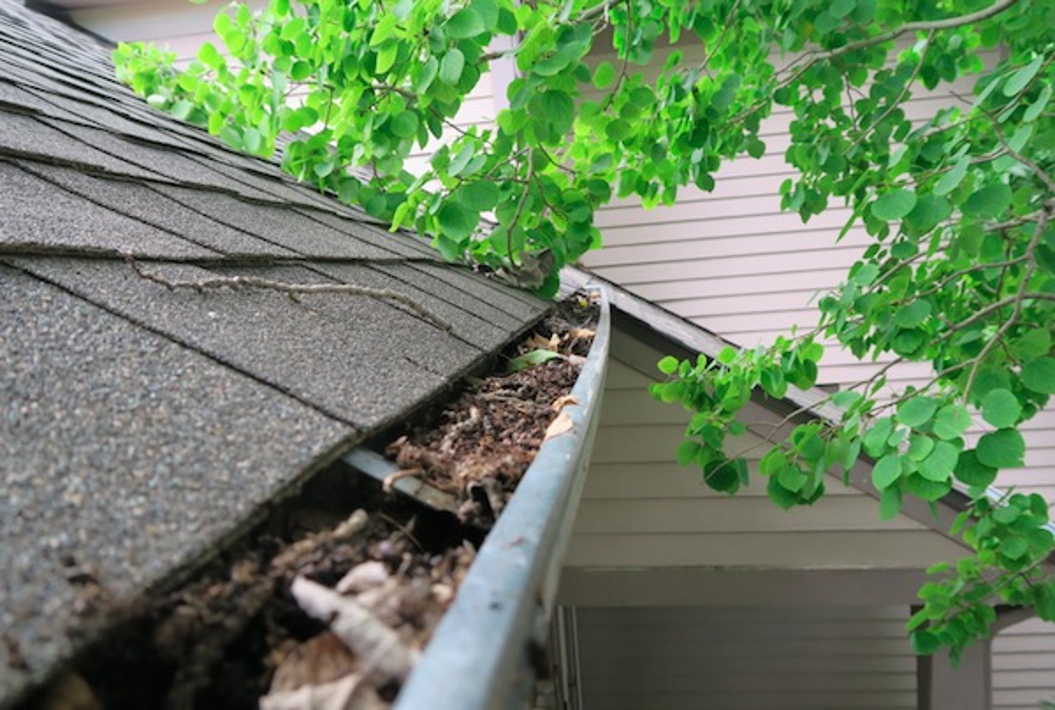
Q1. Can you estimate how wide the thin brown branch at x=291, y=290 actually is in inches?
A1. 0.4 inches.

